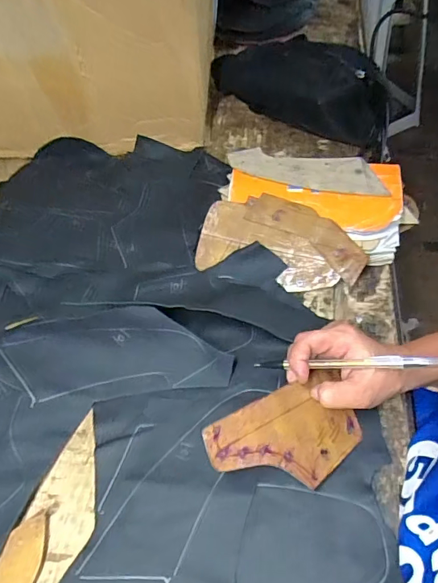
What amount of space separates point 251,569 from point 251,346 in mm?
195

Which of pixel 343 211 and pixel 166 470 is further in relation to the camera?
pixel 343 211

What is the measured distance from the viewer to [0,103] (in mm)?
597

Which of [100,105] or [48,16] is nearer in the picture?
[48,16]

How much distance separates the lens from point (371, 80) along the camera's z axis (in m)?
0.596

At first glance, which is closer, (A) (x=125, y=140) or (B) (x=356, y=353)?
(B) (x=356, y=353)

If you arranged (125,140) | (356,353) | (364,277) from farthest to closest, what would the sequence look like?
(125,140) → (364,277) → (356,353)

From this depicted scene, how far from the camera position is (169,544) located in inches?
14.27

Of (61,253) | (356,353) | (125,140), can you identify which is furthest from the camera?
(125,140)

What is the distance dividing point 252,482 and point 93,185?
43.2cm

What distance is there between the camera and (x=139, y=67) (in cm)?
55.7

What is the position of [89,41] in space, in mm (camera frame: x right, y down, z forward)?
(-145, -284, 527)

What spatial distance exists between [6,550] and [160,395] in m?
0.165

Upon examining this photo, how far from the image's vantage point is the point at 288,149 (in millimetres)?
636

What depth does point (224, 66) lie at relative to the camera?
2.303 ft

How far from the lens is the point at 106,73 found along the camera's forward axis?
1.833ft

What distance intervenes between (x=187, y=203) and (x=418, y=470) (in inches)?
15.73

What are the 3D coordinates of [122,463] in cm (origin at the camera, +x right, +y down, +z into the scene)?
(-8.4, 15.2, 40.7)

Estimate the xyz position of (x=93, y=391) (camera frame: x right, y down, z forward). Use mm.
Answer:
(-121, 97, 452)

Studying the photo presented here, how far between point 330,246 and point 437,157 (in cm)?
141.3

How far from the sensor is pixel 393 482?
0.364m

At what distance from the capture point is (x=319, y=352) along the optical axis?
1.215 ft

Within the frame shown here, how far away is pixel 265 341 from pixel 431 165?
4.770 feet
